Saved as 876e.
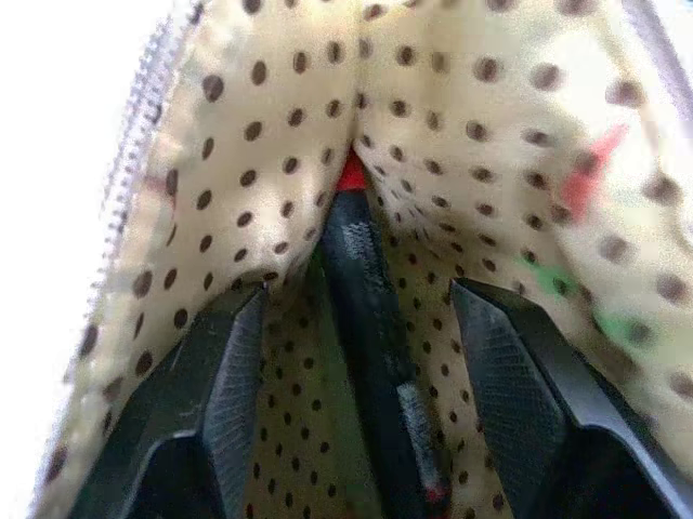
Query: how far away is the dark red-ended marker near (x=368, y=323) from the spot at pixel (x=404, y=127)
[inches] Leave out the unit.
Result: 1.9
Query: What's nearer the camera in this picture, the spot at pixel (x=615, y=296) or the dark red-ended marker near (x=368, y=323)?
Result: spot at pixel (x=615, y=296)
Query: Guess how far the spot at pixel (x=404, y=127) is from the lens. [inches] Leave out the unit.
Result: 3.8
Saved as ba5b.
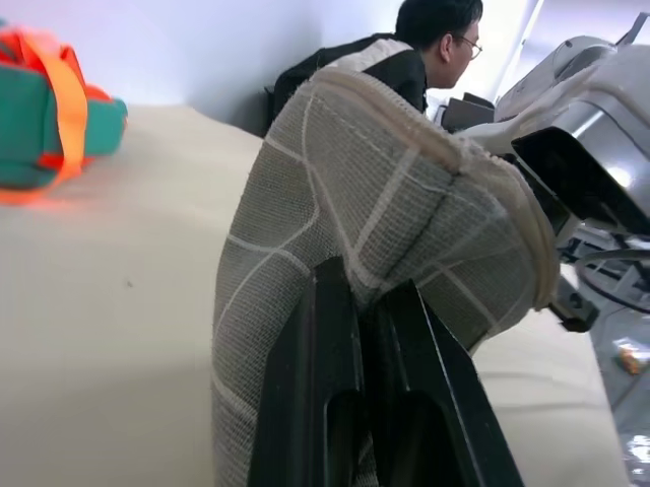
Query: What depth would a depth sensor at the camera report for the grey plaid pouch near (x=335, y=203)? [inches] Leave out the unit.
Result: 3.6
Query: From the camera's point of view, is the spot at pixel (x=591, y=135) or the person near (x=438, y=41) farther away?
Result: person near (x=438, y=41)
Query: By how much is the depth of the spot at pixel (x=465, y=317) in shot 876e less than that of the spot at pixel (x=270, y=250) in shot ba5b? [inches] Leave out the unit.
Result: 1.1
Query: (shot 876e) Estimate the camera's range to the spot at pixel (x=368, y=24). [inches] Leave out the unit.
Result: 3.3
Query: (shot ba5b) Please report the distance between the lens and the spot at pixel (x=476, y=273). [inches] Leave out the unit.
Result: 3.4
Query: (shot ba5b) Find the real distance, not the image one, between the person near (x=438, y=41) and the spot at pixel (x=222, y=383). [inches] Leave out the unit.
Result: 46.1
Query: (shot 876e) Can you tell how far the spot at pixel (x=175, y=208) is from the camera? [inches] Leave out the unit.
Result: 2.6
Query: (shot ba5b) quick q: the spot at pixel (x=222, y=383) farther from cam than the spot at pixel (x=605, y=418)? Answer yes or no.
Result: No
